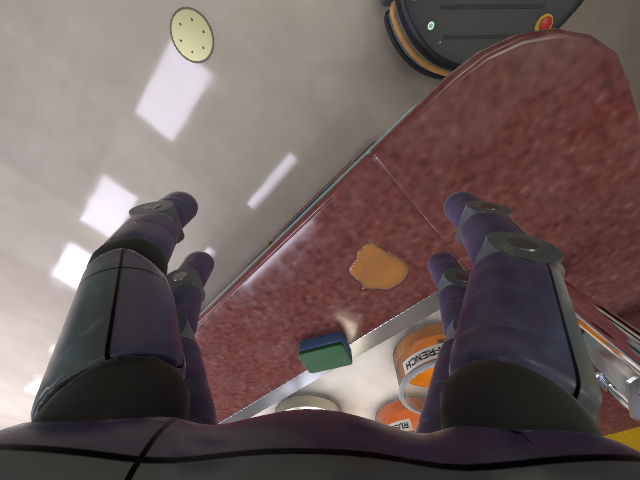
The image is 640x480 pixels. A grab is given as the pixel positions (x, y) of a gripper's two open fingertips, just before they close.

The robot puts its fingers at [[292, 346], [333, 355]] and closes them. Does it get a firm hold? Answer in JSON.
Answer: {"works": false, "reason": "finger_hits_object"}

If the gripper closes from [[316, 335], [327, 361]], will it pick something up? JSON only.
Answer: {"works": true}

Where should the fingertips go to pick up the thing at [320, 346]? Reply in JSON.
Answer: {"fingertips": [[325, 332], [353, 352]]}

